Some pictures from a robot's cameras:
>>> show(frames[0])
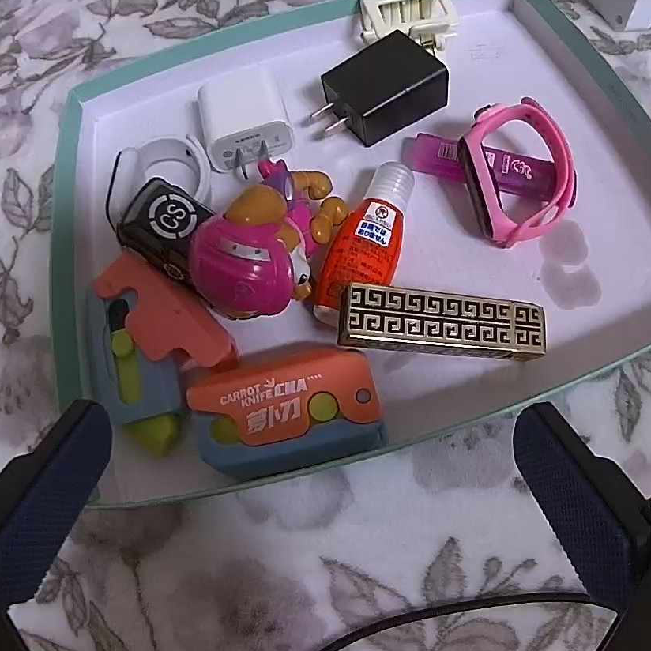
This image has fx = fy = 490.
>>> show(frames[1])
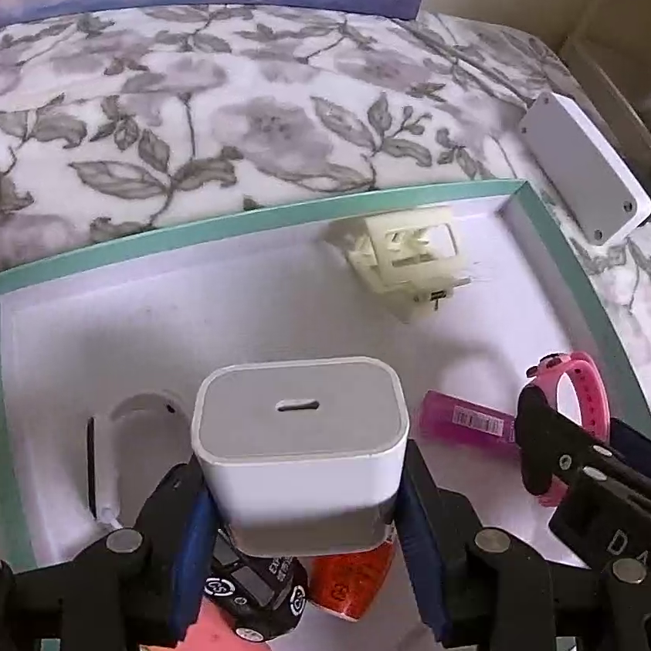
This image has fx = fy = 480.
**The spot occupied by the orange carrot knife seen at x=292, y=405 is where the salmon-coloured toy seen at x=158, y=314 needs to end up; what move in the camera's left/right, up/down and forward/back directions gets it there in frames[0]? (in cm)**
right 5.5 cm / down 2.9 cm / back 2.3 cm

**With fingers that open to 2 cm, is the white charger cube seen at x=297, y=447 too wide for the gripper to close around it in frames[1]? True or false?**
true

